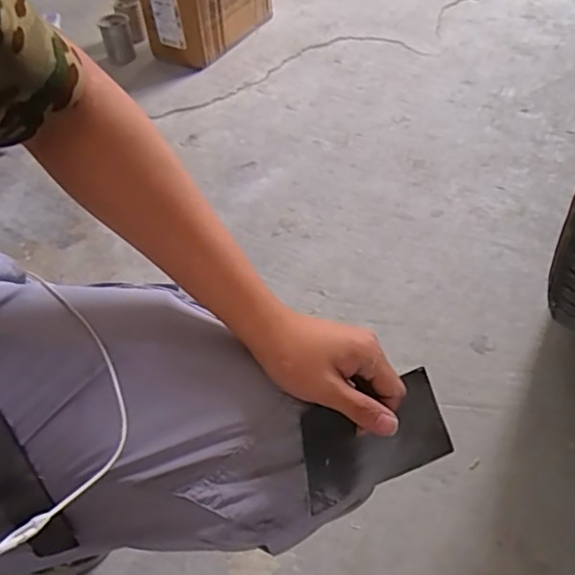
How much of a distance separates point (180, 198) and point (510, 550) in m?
0.527

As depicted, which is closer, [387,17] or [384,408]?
[384,408]

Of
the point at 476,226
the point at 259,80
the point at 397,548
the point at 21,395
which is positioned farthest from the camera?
the point at 259,80

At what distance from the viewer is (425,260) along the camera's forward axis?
94.4 cm

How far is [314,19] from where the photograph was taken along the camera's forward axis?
1.514 meters

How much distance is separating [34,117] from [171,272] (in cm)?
16.0

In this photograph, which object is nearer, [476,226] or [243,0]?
[476,226]

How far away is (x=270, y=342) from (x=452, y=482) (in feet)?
1.252

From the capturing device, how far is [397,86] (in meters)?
1.296

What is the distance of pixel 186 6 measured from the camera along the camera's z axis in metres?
1.300

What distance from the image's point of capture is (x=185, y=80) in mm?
1354

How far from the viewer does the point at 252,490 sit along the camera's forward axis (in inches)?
17.60

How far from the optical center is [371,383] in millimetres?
458

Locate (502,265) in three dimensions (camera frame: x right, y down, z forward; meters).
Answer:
(0.337, -0.034, 0.923)

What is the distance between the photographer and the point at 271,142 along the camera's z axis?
1.192 metres

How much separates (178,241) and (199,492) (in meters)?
0.187

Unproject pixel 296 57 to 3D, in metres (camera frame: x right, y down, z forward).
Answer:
(0.023, -0.548, 1.404)

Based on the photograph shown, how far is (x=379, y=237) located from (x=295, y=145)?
0.315 m

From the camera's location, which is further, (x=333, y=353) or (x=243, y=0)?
(x=243, y=0)

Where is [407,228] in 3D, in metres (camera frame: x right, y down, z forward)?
(0.203, -0.100, 0.998)

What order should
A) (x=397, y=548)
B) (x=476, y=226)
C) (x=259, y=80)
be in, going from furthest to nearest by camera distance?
(x=259, y=80) → (x=476, y=226) → (x=397, y=548)

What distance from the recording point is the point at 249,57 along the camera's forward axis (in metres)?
1.402

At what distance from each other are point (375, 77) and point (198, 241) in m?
1.025
